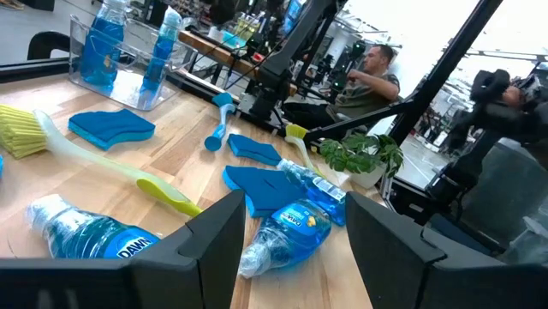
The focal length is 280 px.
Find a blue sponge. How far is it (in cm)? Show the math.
Pixel: (107, 128)
Endpoints: (75, 132), (154, 126)
Span in the image = √((154 - 75)² + (132 - 126)²) = 79 px
Actual span ≈ 11.0 cm
Depth = focal length × actual span / span in the image = 280 × 11.0 / 79 = 39.0 cm
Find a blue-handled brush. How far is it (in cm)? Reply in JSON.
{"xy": [223, 98], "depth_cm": 74.4}
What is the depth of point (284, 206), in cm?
43.0
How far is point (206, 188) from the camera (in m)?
0.407
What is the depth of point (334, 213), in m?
0.457
